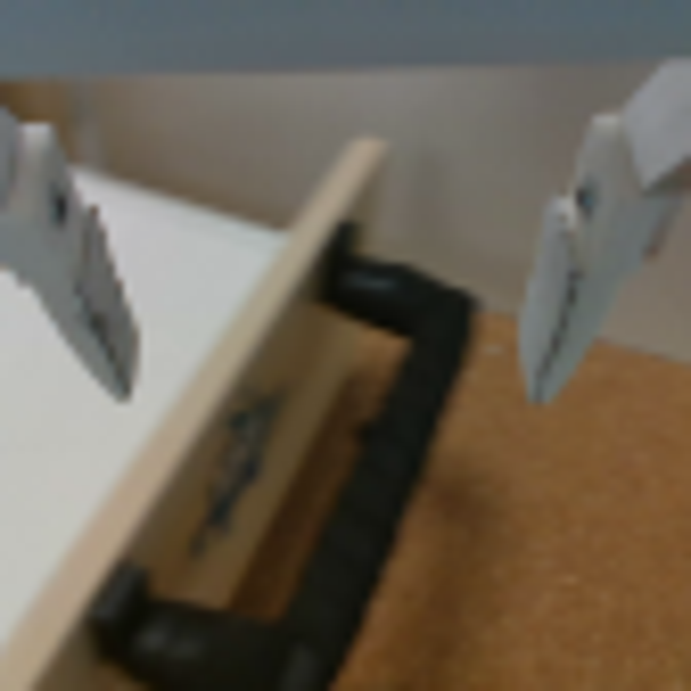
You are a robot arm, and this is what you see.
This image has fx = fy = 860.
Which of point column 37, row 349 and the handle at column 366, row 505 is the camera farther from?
Point column 37, row 349, I'd say.
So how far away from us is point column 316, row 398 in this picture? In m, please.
0.490 m, roughly.
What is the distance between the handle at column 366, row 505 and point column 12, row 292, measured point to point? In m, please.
About 0.290 m apart.
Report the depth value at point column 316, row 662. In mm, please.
Looks like 287 mm.
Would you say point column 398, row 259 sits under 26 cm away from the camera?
No
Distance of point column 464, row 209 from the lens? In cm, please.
Close to 58.0 cm.
